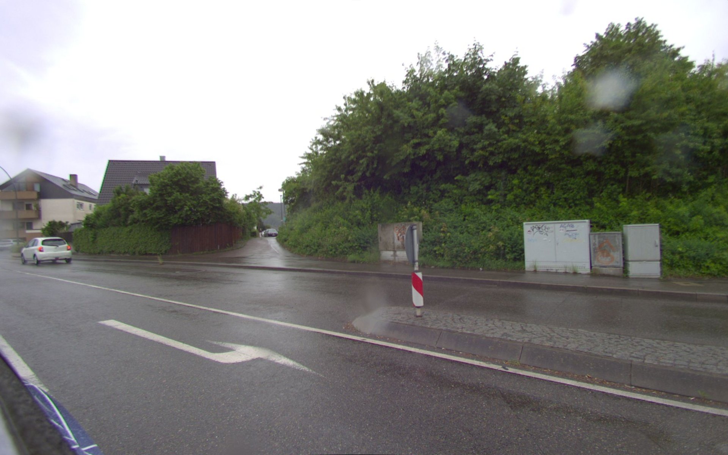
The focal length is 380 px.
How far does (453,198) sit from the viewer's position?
16336mm

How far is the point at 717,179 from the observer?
42.2 ft

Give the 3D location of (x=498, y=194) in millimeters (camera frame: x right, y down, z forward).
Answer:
(5625, -1247, 15181)

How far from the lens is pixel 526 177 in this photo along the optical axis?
49.5ft

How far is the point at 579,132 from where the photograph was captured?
13459 millimetres

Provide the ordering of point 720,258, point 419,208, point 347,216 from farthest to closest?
point 347,216, point 419,208, point 720,258

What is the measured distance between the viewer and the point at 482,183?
15121 millimetres

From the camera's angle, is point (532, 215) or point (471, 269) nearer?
point (471, 269)

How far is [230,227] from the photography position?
25072 mm

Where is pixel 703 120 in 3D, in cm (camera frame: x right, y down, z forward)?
(1166, -348, 1278)

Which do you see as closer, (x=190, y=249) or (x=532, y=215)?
(x=532, y=215)

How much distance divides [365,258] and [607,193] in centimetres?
917

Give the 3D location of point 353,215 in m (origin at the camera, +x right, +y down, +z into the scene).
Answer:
(-0.21, -0.51, 18.02)

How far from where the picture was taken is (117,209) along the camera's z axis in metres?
24.8

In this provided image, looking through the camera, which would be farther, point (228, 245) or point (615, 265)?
point (228, 245)

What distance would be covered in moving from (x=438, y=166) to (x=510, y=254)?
6.96 m

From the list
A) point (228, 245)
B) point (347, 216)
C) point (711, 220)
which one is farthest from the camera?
point (228, 245)

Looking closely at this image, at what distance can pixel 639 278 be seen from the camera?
10.4 meters

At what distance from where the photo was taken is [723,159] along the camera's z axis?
44.6ft

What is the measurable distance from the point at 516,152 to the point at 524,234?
3665 mm

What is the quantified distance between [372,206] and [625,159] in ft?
32.2

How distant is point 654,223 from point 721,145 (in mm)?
5467

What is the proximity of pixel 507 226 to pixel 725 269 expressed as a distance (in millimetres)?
5796
